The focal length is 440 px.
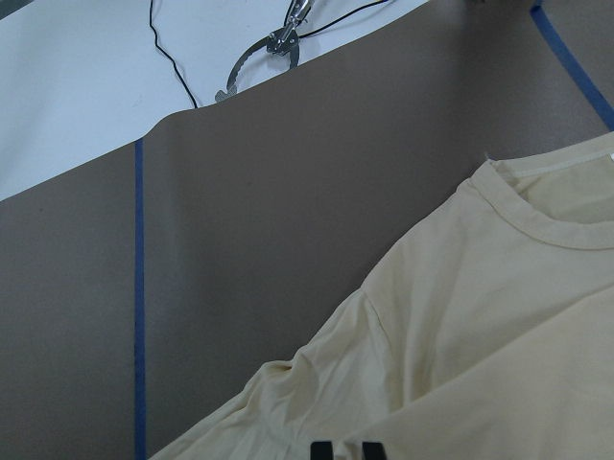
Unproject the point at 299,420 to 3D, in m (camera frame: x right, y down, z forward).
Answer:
(-0.006, 0.130, 0.300)

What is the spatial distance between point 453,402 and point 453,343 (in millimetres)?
39

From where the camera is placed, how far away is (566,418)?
246 millimetres

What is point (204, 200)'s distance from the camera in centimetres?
41.6

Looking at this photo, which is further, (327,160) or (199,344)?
(327,160)

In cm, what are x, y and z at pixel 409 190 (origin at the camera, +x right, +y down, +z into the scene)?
(7.8, -3.0, 34.5)

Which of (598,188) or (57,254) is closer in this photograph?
(598,188)

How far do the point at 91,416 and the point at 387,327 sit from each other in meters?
0.252

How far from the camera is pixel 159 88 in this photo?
0.689 metres

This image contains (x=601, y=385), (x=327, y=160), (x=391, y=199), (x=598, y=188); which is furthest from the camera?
(x=327, y=160)

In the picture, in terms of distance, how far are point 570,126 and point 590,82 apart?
41 millimetres

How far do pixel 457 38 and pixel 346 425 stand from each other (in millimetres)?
329

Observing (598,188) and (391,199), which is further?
(391,199)

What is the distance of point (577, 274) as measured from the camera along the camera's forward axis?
0.277 metres

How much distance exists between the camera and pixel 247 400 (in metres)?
0.318

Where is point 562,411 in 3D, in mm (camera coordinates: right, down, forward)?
(143, 103, 248)

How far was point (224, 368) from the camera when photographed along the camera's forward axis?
1.104ft

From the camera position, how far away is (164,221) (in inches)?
16.65

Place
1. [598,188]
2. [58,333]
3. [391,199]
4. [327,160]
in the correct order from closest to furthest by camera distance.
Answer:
[598,188], [391,199], [327,160], [58,333]

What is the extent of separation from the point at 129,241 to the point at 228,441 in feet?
0.708

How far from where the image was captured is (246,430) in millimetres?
310

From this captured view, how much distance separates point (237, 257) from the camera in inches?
14.77

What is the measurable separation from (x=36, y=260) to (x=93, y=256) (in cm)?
7.9
